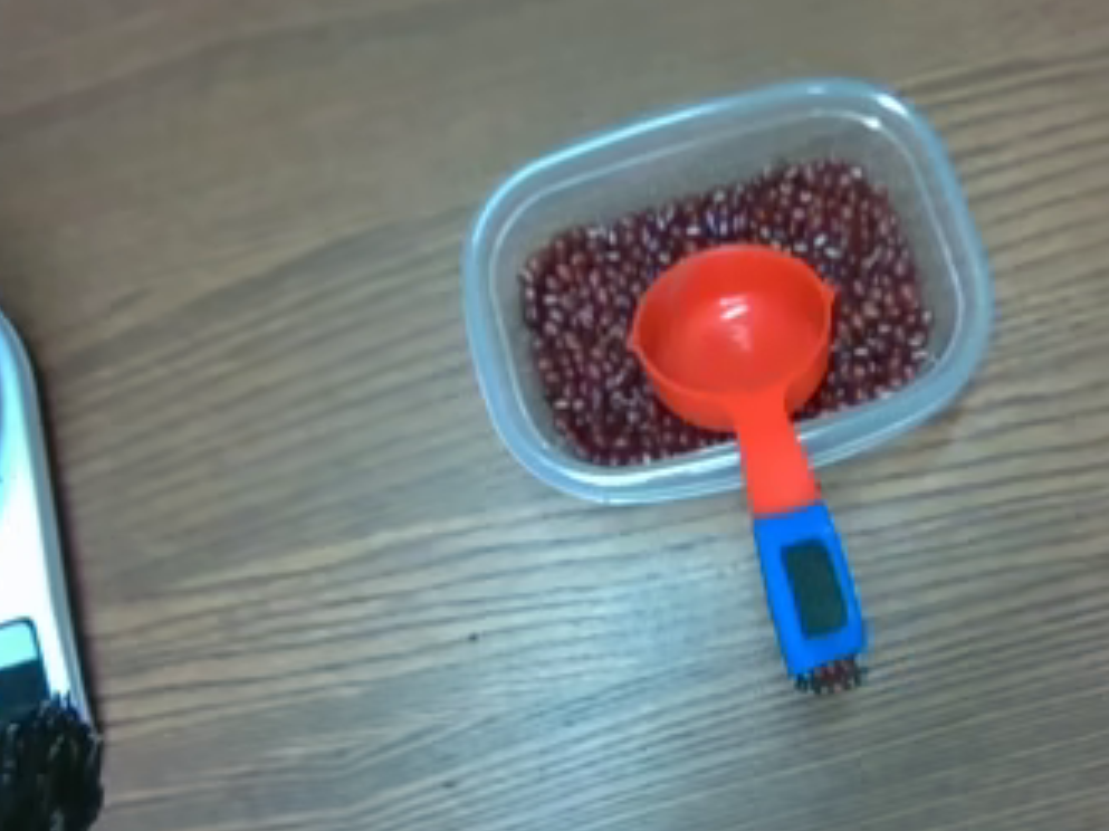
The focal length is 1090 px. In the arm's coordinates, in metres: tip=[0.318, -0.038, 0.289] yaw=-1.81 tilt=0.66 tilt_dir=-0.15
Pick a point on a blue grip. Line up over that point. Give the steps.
Blue grip: at (815, 604)
Going straight down, the gripper lands at: (698, 667)
Offset right in the picture ≈ 0.032 m
Offset up in the picture ≈ 0.019 m
Picture right, in the arm's axes = (cos(yaw), sin(yaw)) = (cos(-1.81), sin(-1.81)) = (-0.237, -0.972)
Picture up, in the arm's axes = (-sin(yaw), cos(yaw)) = (0.972, -0.237)
Move = offset right × picture right + offset up × picture up = 0.032 × (-0.237, -0.972) + 0.019 × (0.972, -0.237) = (0.011, -0.036) m
Goal = tip + move = (0.318, -0.038) + (0.011, -0.036) = (0.329, -0.074) m
Distance to move = √(0.011² + (-0.036)²) = 0.038 m
Lined up before the move (within 0.02 m)? 0.038 ≥ 0.02, so no
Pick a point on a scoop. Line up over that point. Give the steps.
Scoop: at (732, 320)
Going straight down, the gripper lands at: (698, 667)
Offset right in the picture ≈ 0.012 m
Offset up in the picture ≈ 0.116 m
Picture right, in the arm's axes = (cos(yaw), sin(yaw)) = (cos(-1.81), sin(-1.81)) = (-0.237, -0.972)
Picture up, in the arm's axes = (-sin(yaw), cos(yaw)) = (0.972, -0.237)
Move = offset right × picture right + offset up × picture up = 0.012 × (-0.237, -0.972) + 0.116 × (0.972, -0.237) = (0.110, -0.039) m
Goal = tip + move = (0.318, -0.038) + (0.110, -0.039) = (0.428, -0.077) m
Distance to move = √(0.110² + (-0.039)²) = 0.117 m
Lined up before the move (within 0.02 m)? 0.117 ≥ 0.02, so no
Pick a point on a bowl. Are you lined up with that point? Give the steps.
Bowl: at (681, 152)
Going straight down, the gripper lands at: (698, 667)
Offset right in the picture ≈ -0.004 m
Offset up in the picture ≈ 0.166 m
Picture right, in the arm's axes = (cos(yaw), sin(yaw)) = (cos(-1.81), sin(-1.81)) = (-0.237, -0.972)
Picture up, in the arm's axes = (-sin(yaw), cos(yaw)) = (0.972, -0.237)
Move = offset right × picture right + offset up × picture up = -0.004 × (-0.237, -0.972) + 0.166 × (0.972, -0.237) = (0.162, -0.035) m
Goal = tip + move = (0.318, -0.038) + (0.162, -0.035) = (0.480, -0.073) m
Distance to move = √(0.162² + (-0.035)²) = 0.166 m
Lined up (within 0.02 m)? 0.166 ≥ 0.02, so no
